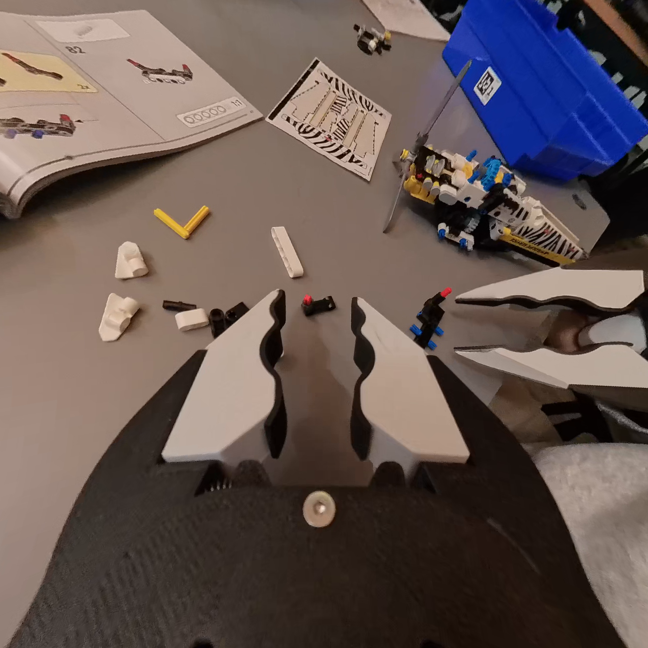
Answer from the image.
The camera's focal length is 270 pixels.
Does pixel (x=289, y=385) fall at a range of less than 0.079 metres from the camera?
No.
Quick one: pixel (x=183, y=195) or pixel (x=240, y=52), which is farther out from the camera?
Pixel (x=240, y=52).
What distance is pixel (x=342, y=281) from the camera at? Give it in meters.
0.201 metres.
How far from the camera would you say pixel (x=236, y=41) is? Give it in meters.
0.262 metres.
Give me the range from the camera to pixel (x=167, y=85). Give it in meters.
0.205 metres.
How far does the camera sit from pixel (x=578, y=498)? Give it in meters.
0.194 metres.
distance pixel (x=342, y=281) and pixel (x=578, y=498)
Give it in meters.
0.230 metres.
